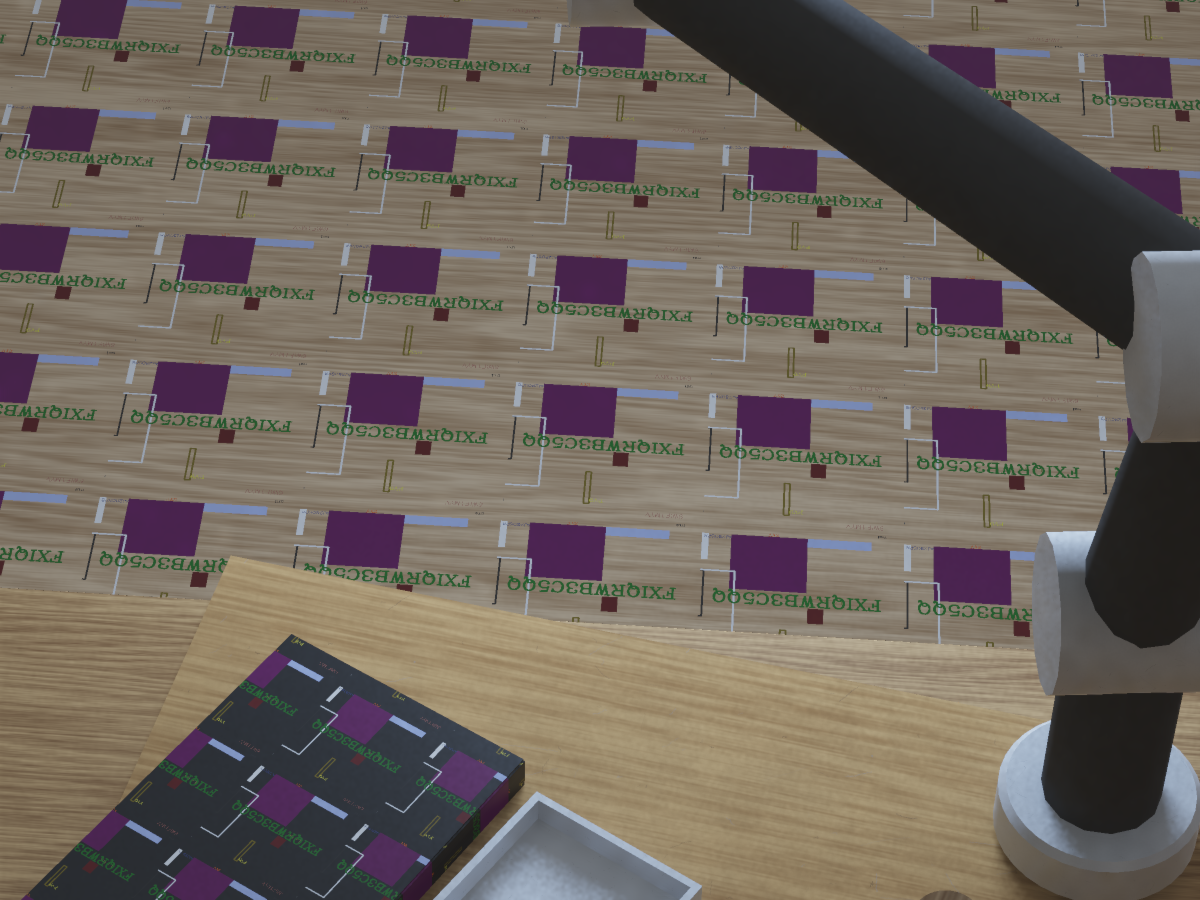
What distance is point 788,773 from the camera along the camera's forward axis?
2.007 m

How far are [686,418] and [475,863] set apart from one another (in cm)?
155.0

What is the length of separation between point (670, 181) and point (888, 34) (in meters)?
1.885

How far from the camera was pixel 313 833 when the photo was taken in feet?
6.371

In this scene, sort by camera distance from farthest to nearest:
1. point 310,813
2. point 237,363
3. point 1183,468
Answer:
1. point 237,363
2. point 310,813
3. point 1183,468

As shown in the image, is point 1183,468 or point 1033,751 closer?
point 1183,468

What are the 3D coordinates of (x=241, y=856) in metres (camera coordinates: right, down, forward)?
(-0.193, 0.219, 1.929)

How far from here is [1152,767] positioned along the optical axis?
190.8 cm

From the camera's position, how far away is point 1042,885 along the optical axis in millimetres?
1948

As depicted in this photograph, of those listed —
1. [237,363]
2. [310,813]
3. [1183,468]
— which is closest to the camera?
[1183,468]

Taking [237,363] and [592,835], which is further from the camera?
[237,363]

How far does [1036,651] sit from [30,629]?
58.8 cm

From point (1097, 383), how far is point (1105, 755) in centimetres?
164.1

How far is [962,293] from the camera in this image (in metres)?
3.592

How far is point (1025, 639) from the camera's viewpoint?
326.1 cm

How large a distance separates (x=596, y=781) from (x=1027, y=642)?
1.317m

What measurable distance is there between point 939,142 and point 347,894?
519 millimetres

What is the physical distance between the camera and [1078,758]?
1.905 meters

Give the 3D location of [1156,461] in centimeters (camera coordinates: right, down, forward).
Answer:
(25.8, 0.5, 166.7)

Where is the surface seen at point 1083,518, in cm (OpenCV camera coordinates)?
(45.4, 6.4, 337.2)

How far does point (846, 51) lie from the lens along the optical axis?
1.809 meters

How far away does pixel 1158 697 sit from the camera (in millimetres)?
1864
